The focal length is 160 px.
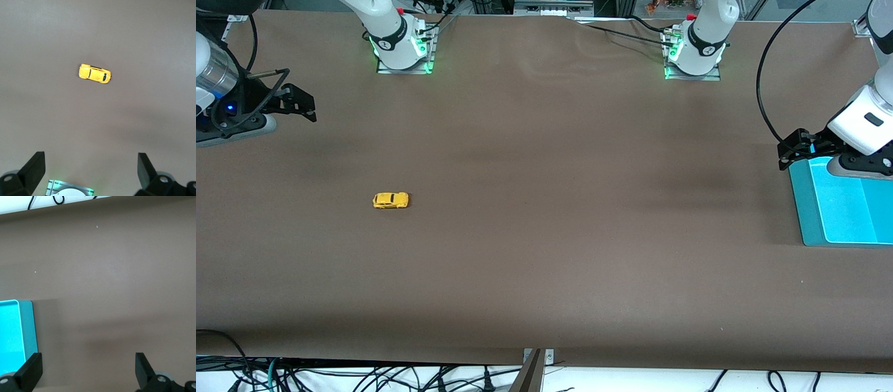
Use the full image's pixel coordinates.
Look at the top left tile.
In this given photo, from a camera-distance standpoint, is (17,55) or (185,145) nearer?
(17,55)

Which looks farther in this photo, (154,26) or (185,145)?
(185,145)

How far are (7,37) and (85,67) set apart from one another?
0.891ft

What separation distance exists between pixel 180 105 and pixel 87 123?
34.3 centimetres

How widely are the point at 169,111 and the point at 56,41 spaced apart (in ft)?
1.52

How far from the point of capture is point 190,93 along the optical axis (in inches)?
21.46

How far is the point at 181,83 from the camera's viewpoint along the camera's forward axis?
0.54 meters

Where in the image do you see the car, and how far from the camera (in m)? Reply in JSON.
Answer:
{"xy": [94, 73], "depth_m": 0.509}

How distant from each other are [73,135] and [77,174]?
17.9cm

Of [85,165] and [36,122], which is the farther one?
[85,165]

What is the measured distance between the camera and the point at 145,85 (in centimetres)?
54.6

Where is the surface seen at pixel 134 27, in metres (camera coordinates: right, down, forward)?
(0.118, -0.227, 0.500)

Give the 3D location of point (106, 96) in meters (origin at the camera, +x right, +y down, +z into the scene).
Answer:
(0.030, -0.004, 0.562)

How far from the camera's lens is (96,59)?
0.53 m

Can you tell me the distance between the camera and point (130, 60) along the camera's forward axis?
1.729 ft

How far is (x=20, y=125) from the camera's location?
1.972 ft

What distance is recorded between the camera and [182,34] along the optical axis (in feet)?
1.64

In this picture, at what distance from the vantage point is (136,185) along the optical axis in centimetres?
65.3
